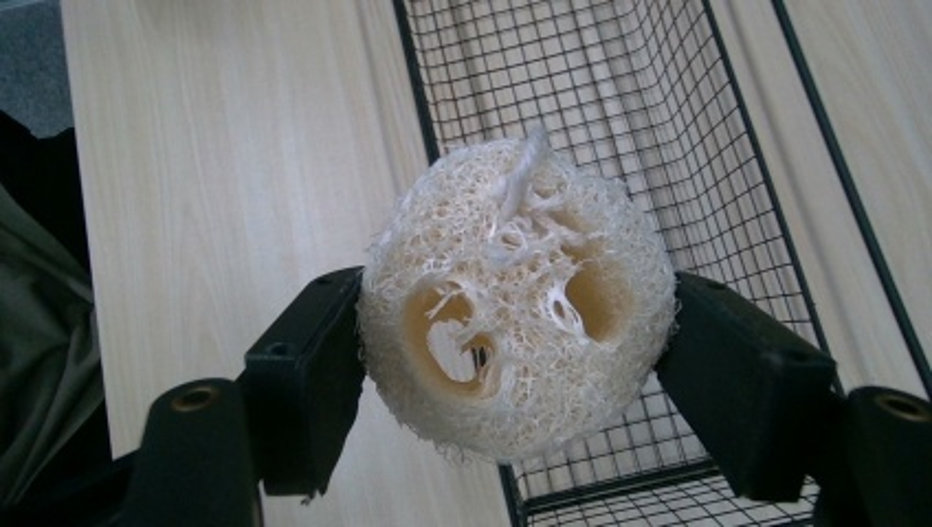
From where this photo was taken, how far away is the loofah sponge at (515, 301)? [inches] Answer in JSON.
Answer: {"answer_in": 3.1}
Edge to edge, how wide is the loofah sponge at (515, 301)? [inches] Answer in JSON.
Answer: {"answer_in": 2.0}
